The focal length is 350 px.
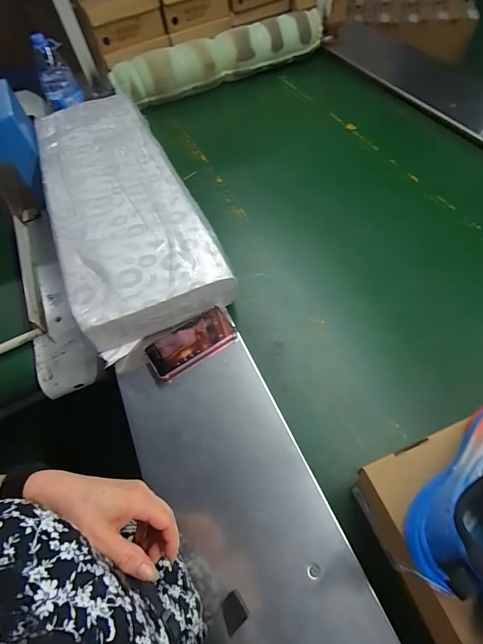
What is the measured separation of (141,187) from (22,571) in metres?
0.76

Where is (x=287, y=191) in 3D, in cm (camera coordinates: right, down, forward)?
(11.7, -33.1, 88.9)

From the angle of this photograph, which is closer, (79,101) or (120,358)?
(120,358)

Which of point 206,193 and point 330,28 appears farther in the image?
point 330,28

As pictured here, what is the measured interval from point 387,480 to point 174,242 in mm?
536

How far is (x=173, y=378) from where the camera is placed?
625mm

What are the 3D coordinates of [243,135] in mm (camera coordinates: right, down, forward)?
(10, -720, 1348)

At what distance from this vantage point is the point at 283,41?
4.194 ft

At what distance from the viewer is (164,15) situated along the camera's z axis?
114.6 centimetres

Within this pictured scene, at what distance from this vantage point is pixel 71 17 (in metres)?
0.91

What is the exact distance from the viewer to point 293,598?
70.4 cm

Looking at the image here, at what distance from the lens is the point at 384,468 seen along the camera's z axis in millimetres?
427

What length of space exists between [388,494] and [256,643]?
511 millimetres

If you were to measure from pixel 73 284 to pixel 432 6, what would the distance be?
2.22m

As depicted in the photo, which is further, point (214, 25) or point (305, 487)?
point (214, 25)

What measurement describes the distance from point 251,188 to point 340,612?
3.130 ft

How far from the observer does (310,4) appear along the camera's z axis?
4.554 feet

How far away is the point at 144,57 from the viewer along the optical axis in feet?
3.67

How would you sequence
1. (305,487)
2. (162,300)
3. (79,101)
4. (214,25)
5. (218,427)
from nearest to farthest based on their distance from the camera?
(305,487) → (218,427) → (162,300) → (79,101) → (214,25)

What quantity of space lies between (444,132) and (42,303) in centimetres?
120.1

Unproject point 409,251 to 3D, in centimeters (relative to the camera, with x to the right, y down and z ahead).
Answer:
(36.6, -15.3, 76.0)

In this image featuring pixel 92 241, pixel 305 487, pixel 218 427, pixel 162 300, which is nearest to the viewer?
pixel 305 487

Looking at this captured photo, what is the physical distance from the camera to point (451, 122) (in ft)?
3.28
